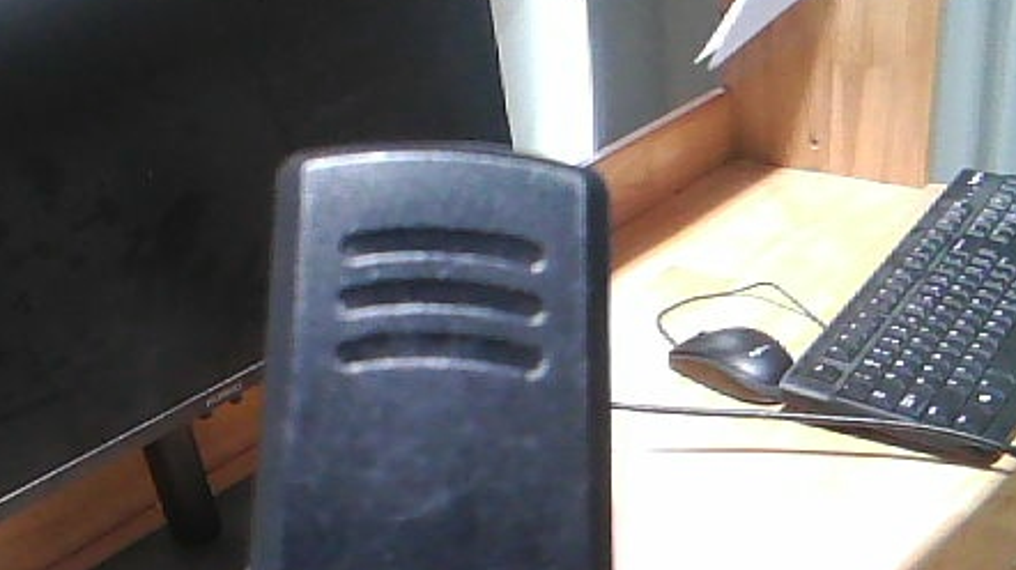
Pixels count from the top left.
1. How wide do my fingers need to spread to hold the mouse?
0.055 m
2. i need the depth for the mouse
0.853 m
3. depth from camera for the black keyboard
0.874 m
